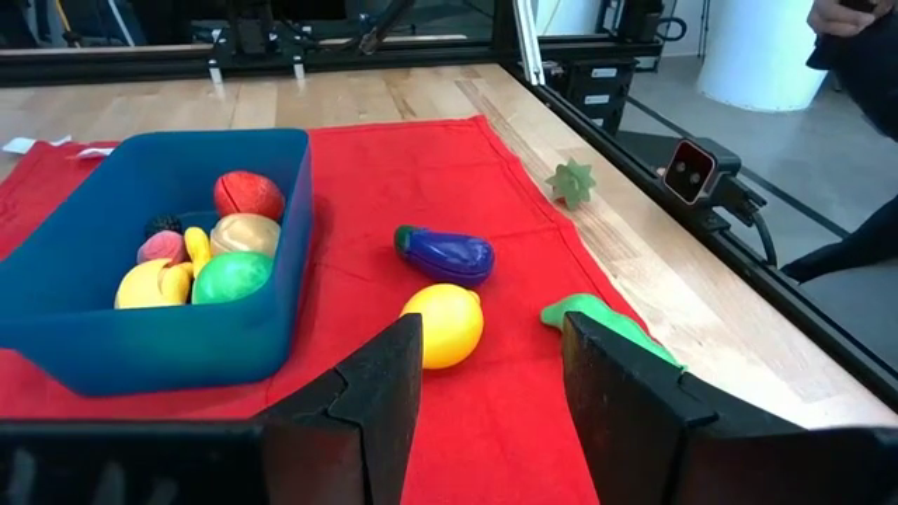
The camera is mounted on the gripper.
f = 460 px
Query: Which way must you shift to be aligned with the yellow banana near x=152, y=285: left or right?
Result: left
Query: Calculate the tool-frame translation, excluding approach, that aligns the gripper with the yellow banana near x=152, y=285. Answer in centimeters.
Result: left by 17.8 centimetres and down by 4.5 centimetres
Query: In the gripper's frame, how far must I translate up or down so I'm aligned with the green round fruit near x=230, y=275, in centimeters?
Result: down by 3.5 centimetres
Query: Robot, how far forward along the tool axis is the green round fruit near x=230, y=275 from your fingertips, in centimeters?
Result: 12.3 centimetres
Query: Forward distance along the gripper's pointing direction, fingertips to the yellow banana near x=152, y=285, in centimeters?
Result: 13.3 centimetres
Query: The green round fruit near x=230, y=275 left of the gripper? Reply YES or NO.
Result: YES
